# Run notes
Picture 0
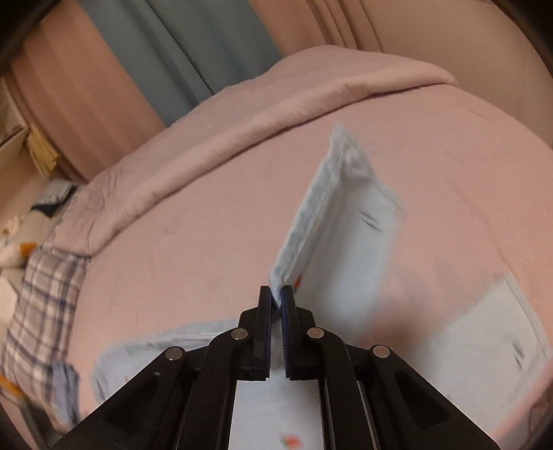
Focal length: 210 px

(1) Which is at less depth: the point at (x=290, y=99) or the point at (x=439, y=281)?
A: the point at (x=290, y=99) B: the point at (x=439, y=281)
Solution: B
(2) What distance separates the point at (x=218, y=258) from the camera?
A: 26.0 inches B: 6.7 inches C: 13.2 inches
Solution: C
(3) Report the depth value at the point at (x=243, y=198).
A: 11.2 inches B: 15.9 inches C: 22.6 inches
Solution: B
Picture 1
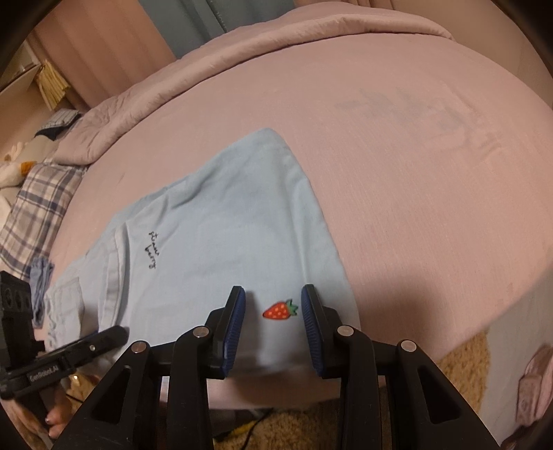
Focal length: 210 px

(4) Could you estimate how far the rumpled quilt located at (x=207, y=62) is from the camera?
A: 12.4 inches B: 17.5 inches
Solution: B
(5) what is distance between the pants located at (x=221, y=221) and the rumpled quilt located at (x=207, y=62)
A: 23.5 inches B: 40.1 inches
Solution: A
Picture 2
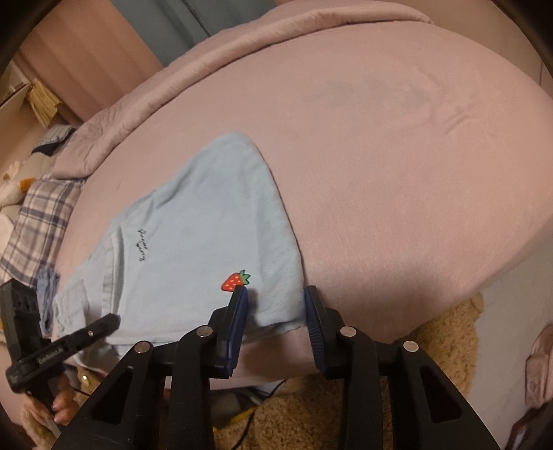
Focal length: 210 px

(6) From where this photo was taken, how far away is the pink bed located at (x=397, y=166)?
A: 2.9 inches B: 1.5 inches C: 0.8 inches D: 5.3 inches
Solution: D
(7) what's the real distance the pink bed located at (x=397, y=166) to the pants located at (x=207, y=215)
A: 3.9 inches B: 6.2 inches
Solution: B
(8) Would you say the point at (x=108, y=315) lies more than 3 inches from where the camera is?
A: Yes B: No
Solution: A
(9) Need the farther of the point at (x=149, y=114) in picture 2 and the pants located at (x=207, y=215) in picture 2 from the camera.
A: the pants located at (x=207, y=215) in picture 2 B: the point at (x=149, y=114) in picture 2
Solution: B
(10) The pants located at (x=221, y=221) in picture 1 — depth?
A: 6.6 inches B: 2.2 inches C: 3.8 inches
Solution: A
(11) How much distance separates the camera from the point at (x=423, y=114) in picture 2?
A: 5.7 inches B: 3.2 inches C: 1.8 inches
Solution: A
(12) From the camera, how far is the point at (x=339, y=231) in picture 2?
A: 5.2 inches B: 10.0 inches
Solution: A
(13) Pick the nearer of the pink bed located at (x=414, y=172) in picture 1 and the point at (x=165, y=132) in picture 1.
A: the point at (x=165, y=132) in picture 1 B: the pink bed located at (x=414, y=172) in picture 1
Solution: B
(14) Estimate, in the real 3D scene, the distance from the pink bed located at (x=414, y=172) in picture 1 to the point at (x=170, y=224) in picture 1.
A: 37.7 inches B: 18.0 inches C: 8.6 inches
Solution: C
